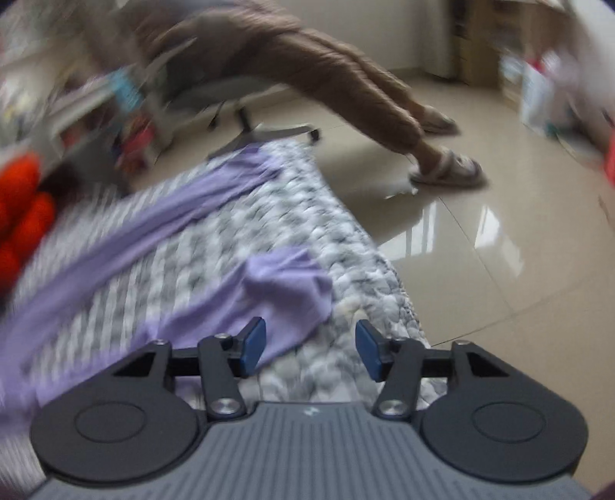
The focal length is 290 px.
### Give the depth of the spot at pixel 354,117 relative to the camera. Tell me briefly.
Approximately 81.5 centimetres.

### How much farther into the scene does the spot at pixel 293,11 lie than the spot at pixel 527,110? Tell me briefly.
45.0 centimetres behind.

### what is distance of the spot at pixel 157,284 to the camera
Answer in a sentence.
The spot at pixel 157,284 sits about 24.6 centimetres away.

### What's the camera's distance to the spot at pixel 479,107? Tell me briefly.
Estimated at 131.5 centimetres.

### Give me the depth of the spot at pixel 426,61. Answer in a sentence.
That's 173.9 centimetres.

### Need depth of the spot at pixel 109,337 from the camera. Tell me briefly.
Close to 21.4 centimetres.

